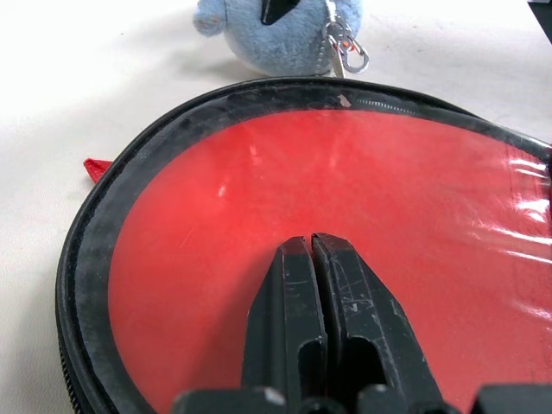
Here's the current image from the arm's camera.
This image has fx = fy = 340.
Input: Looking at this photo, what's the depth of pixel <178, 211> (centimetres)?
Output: 11.5 centimetres
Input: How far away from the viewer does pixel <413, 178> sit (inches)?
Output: 5.2 inches
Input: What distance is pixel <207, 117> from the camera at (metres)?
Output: 0.141 metres
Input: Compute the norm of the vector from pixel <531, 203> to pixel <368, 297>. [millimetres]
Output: 103 millimetres
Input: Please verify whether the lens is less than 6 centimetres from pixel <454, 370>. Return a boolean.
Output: false
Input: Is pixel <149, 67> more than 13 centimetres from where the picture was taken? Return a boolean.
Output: true
